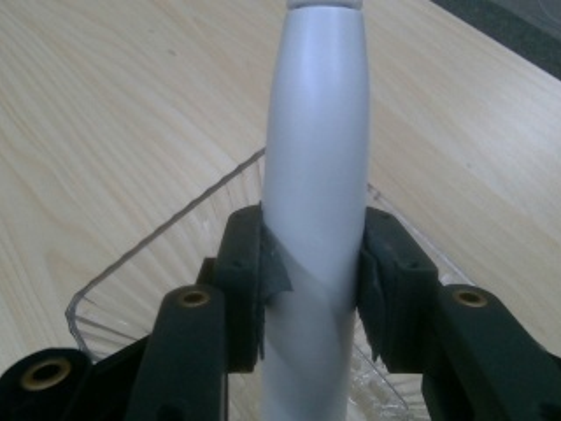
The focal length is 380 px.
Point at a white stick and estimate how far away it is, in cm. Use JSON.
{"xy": [318, 118], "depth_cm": 8.1}
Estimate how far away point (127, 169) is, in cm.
25.2
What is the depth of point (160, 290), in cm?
21.6
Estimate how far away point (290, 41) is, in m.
0.083
